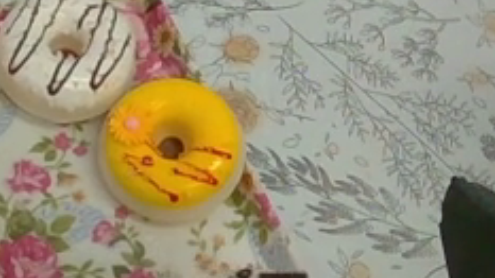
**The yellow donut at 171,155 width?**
about 6.5 cm

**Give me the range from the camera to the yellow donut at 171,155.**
about 39.2 cm

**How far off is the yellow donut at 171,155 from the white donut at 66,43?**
about 7.6 cm

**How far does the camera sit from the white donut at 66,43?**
about 40.6 cm

